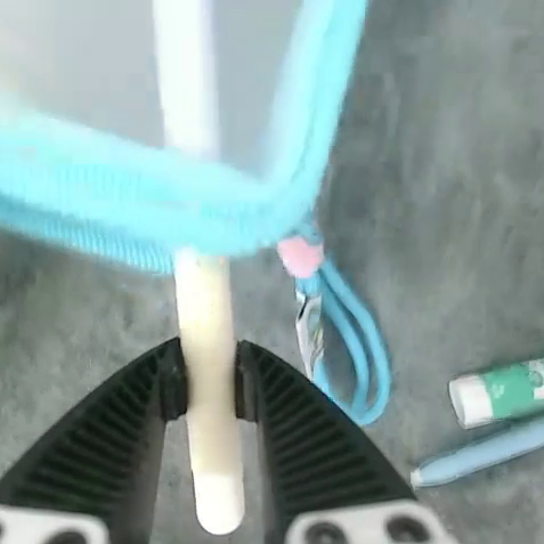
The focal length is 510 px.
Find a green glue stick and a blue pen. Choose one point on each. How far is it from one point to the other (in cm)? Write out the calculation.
Green glue stick: at (522, 388), depth: about 22.1 cm
Blue pen: at (540, 432), depth: about 24.2 cm
Difference in the image plane: about 3.2 cm
Depth difference = 24.2 - 22.1 = 2.1 cm
Straight-line distance = sqrt(difference in the image plane^2 + depth difference^2) = sqrt(3.2^2 + 2.1^2) = 3.8 cm
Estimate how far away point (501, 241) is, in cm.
21.3
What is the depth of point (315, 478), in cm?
8.8
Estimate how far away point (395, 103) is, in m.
0.194
